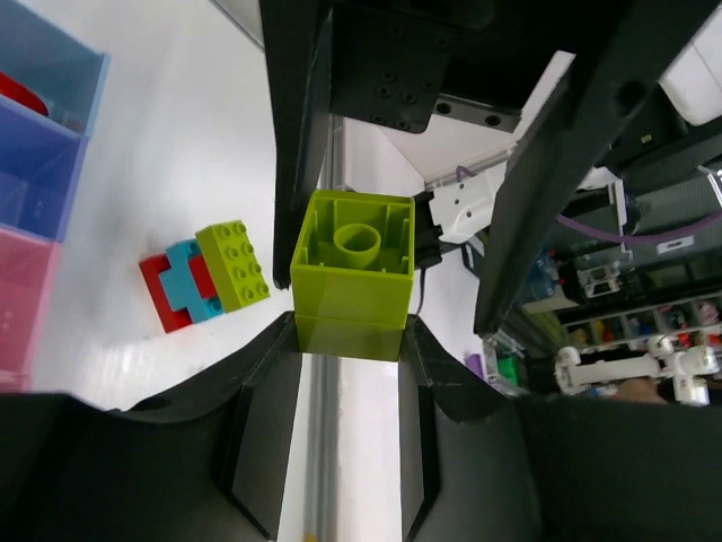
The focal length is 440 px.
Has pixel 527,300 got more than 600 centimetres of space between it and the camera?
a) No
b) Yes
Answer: a
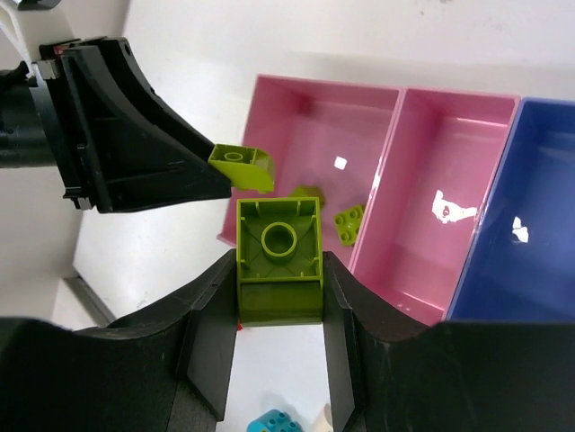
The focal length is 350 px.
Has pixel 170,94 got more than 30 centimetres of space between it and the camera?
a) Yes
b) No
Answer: a
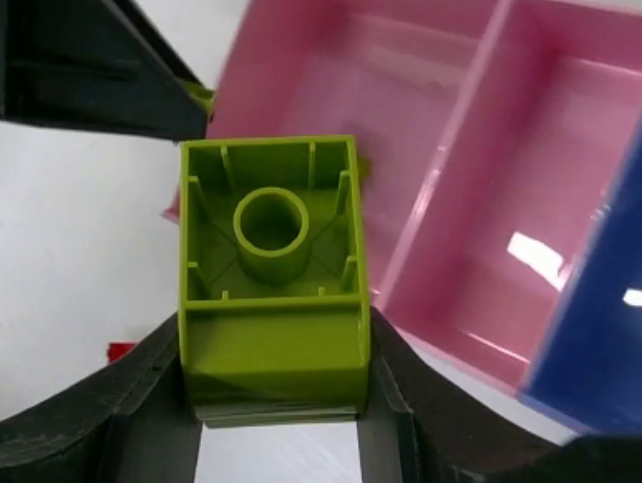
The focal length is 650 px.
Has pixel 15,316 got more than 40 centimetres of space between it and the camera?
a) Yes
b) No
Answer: a
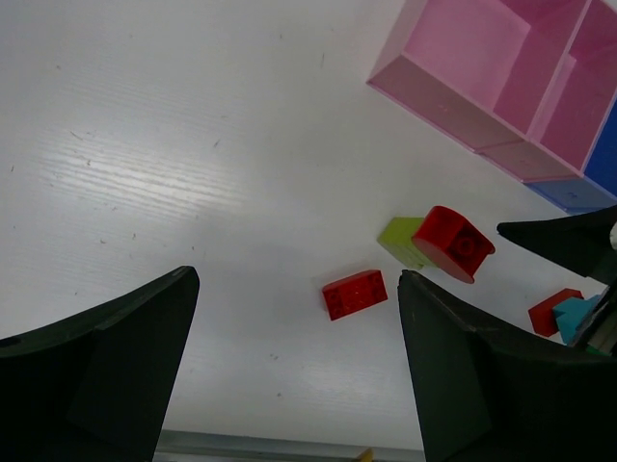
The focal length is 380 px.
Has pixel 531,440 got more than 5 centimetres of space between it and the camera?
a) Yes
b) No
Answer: a
